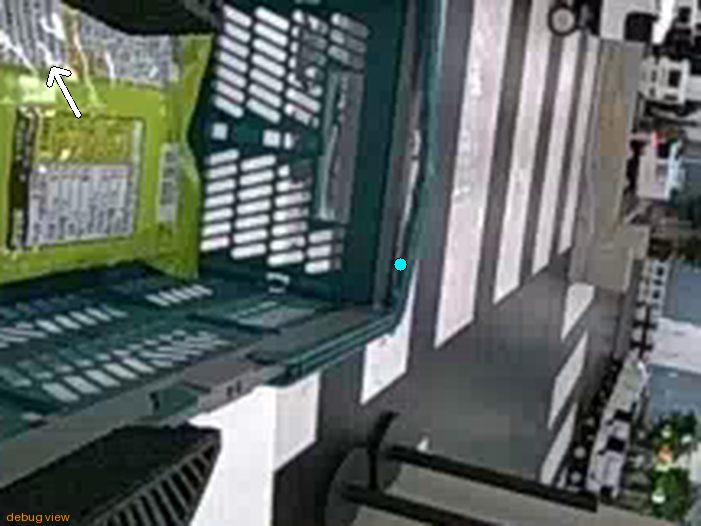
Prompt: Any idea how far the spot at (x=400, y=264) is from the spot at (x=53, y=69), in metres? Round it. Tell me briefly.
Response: The distance is about 0.2m.

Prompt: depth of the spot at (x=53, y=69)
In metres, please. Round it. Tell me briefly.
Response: The spot at (x=53, y=69) sits about 0.3m away.

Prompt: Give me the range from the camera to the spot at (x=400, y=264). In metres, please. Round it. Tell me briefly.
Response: The camera is 0.4m from the spot at (x=400, y=264).

